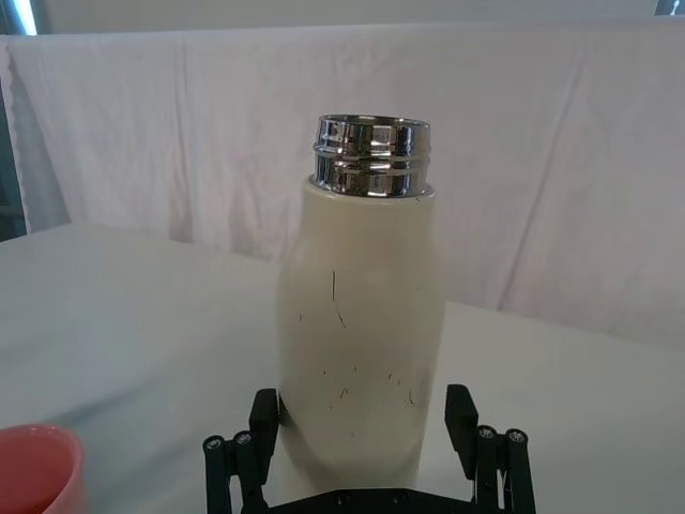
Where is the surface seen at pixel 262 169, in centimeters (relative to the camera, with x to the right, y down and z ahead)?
(-12.7, -14.2, 63.7)

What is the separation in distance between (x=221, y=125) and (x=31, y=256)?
336 mm

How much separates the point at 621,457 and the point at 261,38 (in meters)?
0.61

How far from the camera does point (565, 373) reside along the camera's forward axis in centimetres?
38.3

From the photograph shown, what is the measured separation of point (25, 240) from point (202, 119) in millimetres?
349

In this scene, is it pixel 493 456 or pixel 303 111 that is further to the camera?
pixel 303 111

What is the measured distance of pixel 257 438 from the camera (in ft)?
0.50

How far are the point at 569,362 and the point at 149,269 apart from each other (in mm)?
524

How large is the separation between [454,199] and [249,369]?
12.23 inches

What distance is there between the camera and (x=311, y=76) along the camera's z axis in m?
0.55

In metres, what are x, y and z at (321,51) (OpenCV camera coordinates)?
(-0.032, -0.272, 0.538)

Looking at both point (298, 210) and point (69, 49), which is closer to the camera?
point (298, 210)

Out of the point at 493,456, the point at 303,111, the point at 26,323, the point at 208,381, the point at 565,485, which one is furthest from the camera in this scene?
the point at 303,111

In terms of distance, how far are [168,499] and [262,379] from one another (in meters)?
0.12

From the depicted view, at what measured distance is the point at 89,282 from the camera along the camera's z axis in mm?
537

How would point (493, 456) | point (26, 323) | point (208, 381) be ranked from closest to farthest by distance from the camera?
point (493, 456), point (208, 381), point (26, 323)

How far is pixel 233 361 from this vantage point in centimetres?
38.8

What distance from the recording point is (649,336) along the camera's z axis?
1.572 feet

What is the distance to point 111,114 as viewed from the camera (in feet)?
2.37

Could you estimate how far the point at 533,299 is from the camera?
51.2 cm

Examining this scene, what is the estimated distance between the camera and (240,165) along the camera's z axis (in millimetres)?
652

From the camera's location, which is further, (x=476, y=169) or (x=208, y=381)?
(x=476, y=169)

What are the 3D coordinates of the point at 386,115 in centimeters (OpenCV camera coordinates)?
(5.1, -18.9, 53.6)
